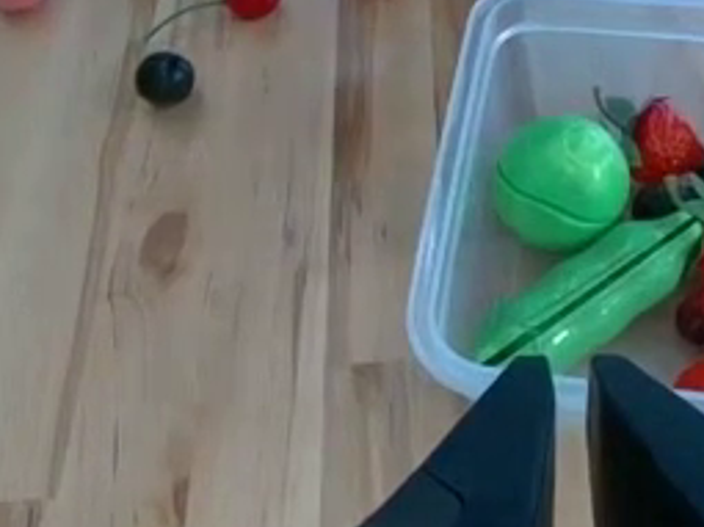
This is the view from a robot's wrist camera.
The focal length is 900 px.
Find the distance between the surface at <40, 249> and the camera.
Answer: It's about 37.7 cm away.
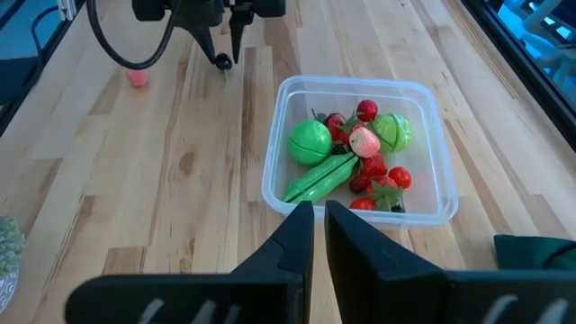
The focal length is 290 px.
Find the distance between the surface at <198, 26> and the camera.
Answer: It's about 34.6 cm away.
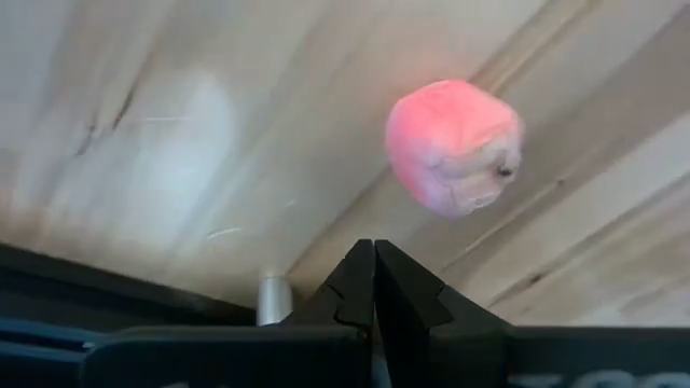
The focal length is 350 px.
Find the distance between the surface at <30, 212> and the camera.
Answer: It's about 9.1 cm away.
